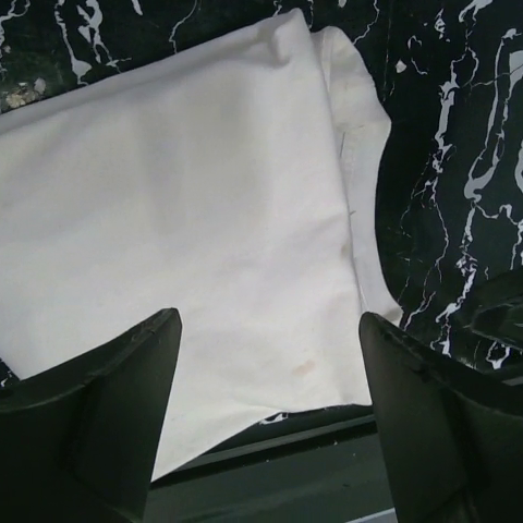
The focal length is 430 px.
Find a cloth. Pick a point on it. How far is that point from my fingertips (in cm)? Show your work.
Where the fingertips would meet: at (269, 320), depth ≈ 14.9 cm
Cloth: at (184, 182), depth ≈ 21.0 cm
Forward = object depth − fingertip depth = 21.0 − 14.9 = 6.1 cm
Right of the fingertips ≈ -4.3 cm
Down from the fingertips ≈ -6.0 cm
Distance = √(forward² + right² + down²) = √(6.1² + (-4.3)² + (-6.0)²) = 9.6 cm
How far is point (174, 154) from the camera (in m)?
0.208
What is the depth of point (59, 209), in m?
0.209
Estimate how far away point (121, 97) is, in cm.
20.7
